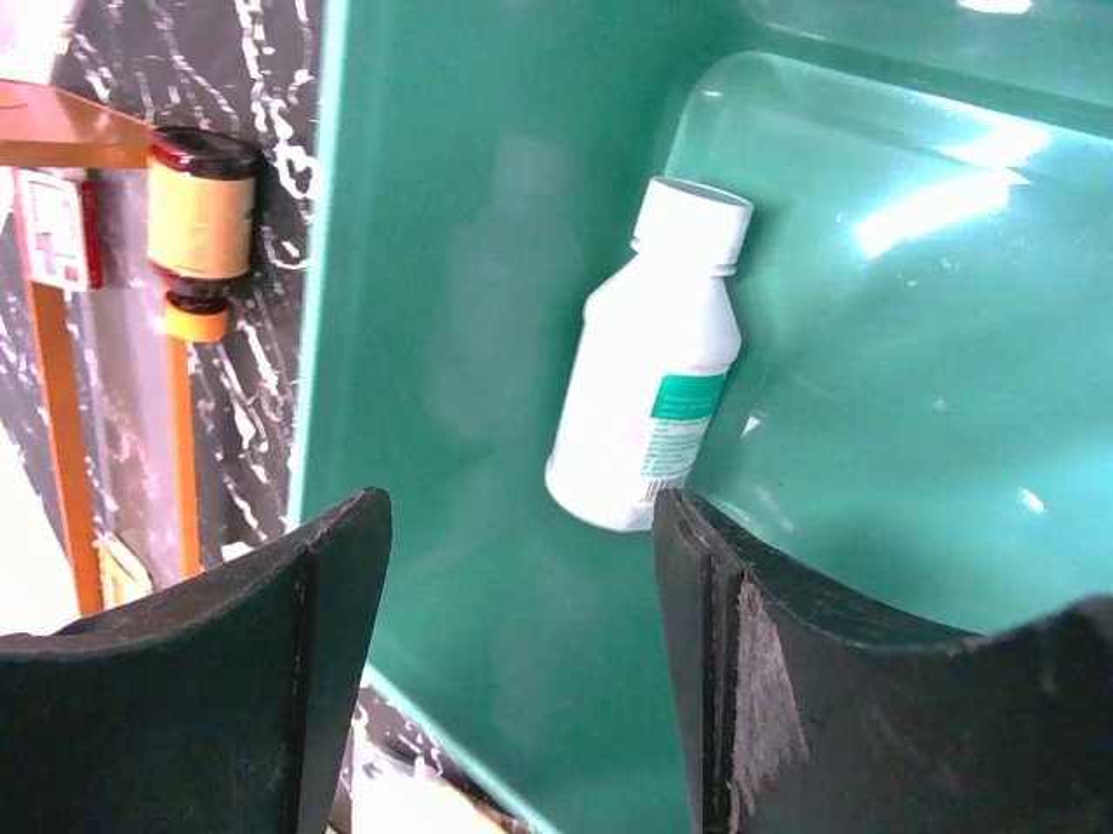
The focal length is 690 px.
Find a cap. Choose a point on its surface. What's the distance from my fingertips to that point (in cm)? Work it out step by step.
Where the fingertips would meet: pixel (520, 500), depth ~ 14.9 cm
Cap: pixel (693, 221), depth ~ 17.4 cm
Ahead = object depth - fingertip depth = 17.4 - 14.9 = 2.5 cm
Right of the fingertips ~ 4.3 cm
Down from the fingertips ~ -6.8 cm
Straight-line distance = sqrt(ahead**2 + right**2 + down**2) = sqrt(2.5**2 + 4.3**2 + (-6.8)**2) = 8.4 cm
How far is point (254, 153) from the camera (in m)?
0.32
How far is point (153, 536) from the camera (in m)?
0.51
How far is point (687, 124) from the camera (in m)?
0.20
